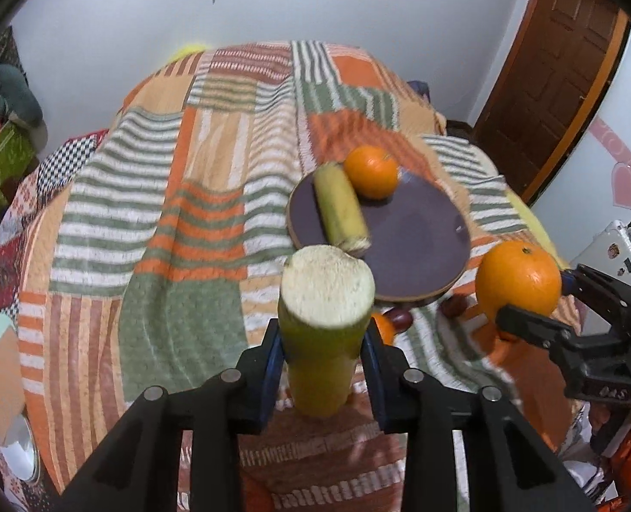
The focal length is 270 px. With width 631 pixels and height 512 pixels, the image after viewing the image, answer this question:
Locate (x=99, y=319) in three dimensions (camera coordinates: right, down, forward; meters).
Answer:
(-0.197, 0.057, 0.177)

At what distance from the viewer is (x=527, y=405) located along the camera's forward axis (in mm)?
139

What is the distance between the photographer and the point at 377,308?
211 millimetres

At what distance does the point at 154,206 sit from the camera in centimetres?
25.1

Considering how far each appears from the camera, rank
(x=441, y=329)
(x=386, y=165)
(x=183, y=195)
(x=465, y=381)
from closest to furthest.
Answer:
(x=465, y=381) < (x=441, y=329) < (x=183, y=195) < (x=386, y=165)

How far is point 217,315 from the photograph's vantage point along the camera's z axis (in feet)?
0.628

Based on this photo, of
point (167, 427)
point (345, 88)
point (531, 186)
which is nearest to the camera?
point (167, 427)

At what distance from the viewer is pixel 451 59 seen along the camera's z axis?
1.275m

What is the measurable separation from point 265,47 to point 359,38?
3.159 feet

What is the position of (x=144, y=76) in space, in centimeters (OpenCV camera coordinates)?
(-81.1, -84.0, 83.0)

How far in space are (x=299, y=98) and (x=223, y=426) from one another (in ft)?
1.530

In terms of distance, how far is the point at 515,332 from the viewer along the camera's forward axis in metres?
0.117

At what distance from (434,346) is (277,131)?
0.308 m

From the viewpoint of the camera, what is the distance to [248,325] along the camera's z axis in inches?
7.52

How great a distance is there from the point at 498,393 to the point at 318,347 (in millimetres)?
62

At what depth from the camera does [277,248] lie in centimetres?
23.1

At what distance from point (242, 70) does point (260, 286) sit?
17.08 inches

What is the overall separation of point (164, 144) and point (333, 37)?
1.249 metres

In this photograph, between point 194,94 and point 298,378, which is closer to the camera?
point 298,378

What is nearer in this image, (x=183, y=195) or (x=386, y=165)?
(x=183, y=195)

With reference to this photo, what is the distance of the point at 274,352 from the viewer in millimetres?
91

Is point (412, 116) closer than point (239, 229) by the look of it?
No

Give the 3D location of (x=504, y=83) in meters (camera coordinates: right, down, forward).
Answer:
(1.465, -1.365, 1.344)
